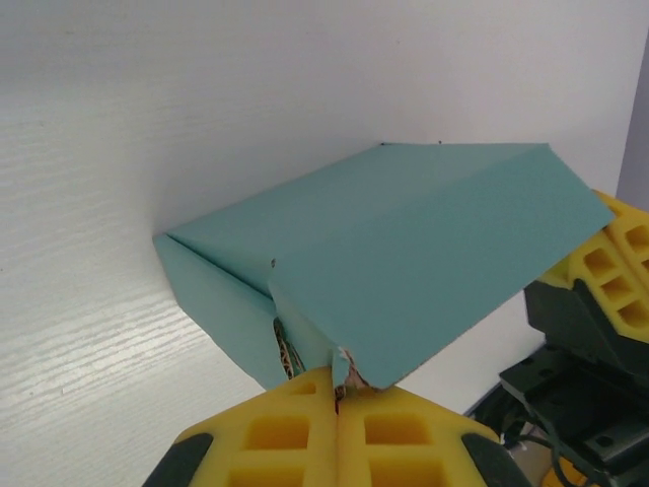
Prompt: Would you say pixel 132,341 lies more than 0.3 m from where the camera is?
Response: No

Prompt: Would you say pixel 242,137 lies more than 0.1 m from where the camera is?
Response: Yes

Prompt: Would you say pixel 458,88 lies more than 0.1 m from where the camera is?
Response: Yes

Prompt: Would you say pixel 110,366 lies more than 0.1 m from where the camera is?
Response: Yes

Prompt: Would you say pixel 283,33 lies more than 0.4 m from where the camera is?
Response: No

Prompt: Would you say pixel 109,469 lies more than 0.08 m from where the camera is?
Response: Yes

